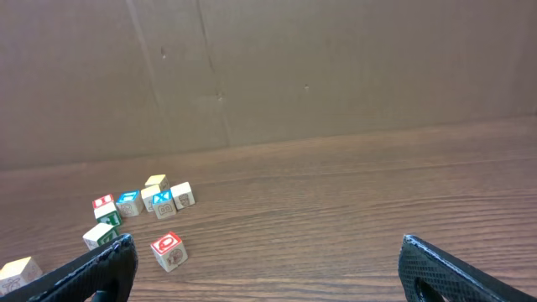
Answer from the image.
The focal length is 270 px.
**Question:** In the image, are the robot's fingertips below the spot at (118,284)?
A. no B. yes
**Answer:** A.

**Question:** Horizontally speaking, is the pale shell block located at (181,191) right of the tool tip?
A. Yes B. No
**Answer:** B.

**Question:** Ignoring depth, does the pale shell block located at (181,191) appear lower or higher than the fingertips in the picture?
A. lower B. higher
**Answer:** B.

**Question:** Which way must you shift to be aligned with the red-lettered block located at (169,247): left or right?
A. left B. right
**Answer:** A.

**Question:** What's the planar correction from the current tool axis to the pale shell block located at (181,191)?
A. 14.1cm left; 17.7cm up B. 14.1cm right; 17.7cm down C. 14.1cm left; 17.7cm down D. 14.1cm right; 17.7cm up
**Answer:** C.

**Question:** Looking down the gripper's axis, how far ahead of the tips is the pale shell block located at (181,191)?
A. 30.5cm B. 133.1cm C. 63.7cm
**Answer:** A.

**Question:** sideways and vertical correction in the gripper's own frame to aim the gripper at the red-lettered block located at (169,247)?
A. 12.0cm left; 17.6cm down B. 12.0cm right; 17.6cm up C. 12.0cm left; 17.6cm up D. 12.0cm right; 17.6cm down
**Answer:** A.

